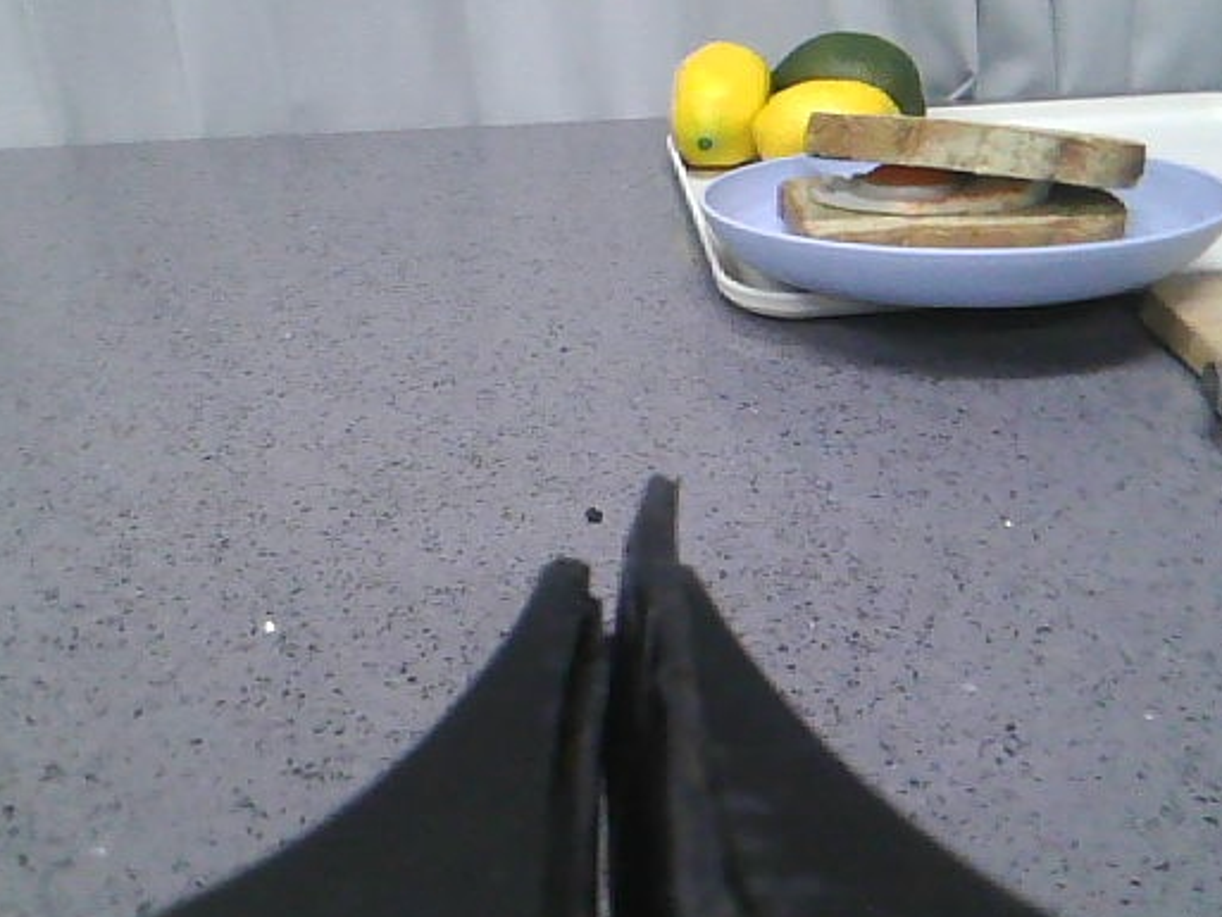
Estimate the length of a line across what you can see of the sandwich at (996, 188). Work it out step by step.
Real span ≈ 13.6 cm
Edge pixels: (829, 173), (1119, 199)
Span in pixels = √((1119 - 829)² + (199 - 173)²) = 291 px
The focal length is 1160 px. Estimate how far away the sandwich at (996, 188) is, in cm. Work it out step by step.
Distance = focal length · real span / span in pixels = 1160 · 13.6 / 291 = 54.2 cm
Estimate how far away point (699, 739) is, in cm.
8.3
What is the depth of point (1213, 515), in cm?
37.0
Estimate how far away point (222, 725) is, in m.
0.303
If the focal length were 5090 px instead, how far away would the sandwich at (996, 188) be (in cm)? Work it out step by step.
Distance = focal length · real span / span in pixels = 5090 · 13.6 / 291 = 237.9 cm
